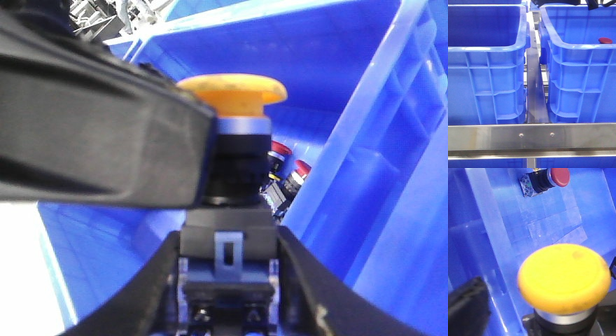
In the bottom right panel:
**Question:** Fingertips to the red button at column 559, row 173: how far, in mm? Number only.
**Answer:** 271

